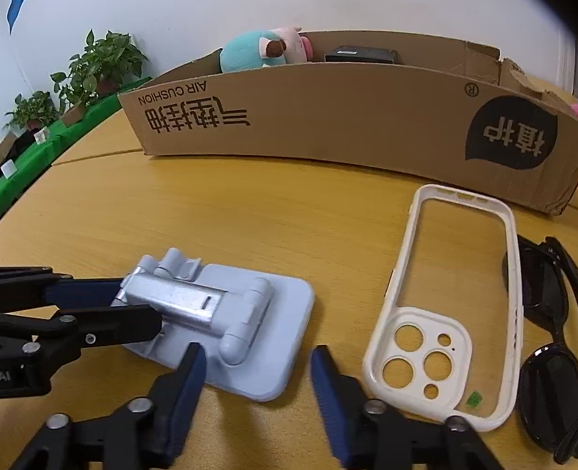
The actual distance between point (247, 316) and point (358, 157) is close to 153 millimeters.
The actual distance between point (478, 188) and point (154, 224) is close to 259 millimeters.
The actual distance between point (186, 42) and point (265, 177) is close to 1131 millimeters.
